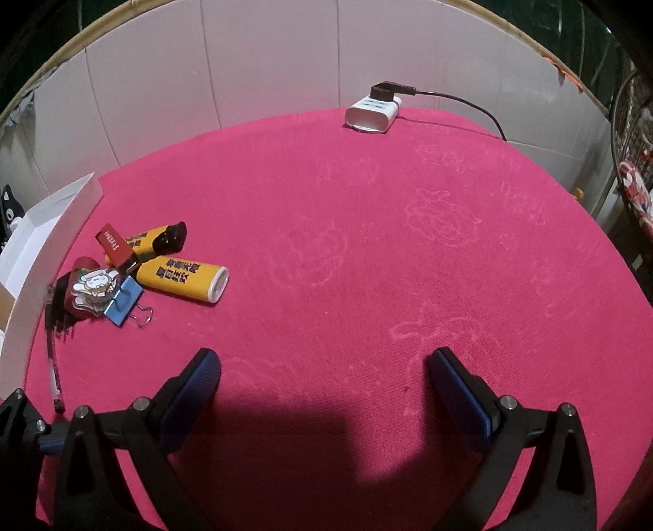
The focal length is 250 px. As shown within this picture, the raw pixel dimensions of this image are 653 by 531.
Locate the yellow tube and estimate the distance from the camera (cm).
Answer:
[182, 279], 13.0 cm

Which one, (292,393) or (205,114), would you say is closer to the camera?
(292,393)

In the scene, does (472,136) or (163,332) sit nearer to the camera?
(163,332)

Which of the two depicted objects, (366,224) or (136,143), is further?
(136,143)

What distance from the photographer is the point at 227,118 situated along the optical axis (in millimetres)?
311

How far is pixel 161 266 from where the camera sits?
0.137 metres

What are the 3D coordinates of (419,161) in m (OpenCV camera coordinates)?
(0.098, -0.117, 0.226)

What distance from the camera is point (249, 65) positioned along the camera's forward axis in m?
0.256

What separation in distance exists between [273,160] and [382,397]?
0.753 feet

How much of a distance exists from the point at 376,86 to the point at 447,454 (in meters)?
0.403

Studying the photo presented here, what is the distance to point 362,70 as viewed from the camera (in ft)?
0.983

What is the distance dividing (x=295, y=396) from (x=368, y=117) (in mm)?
303

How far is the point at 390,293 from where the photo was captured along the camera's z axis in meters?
0.135

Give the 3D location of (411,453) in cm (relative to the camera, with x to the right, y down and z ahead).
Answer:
(3.8, 7.7, 8.5)

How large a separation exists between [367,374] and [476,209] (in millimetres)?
164

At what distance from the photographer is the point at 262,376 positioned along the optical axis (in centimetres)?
11.0

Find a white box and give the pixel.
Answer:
(45, 245)

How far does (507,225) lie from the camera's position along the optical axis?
16.7 centimetres

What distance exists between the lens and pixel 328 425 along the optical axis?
9.6 centimetres
